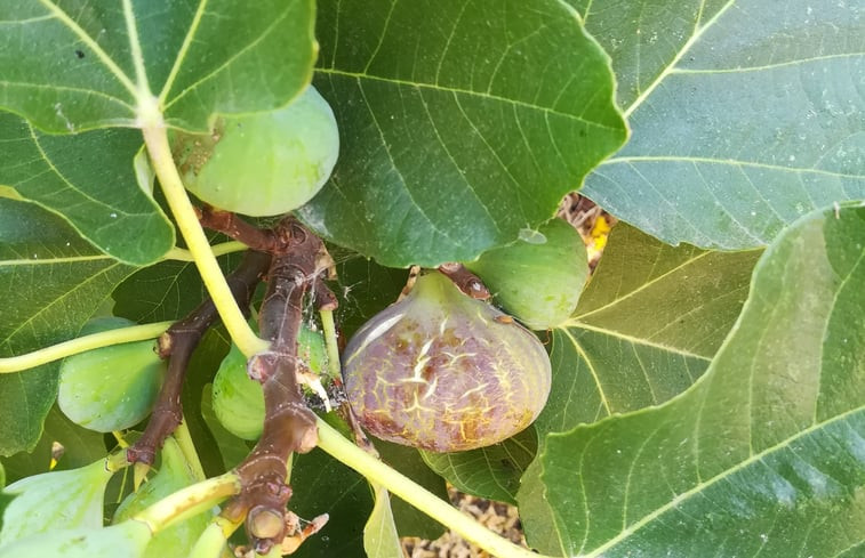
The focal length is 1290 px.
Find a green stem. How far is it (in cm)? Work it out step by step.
Pixel: (194, 234)
Edges: (139, 108), (249, 355)
Apparent span = √((249 − 139)² + (355 − 108)²) = 270 px
True span ≈ 6.3 cm
Depth = focal length × true span ÷ apparent span = 1290 × 6.3 ÷ 270 = 30.1 cm
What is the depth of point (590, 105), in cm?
28.0
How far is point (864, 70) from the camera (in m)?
0.344
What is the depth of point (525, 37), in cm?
28.3
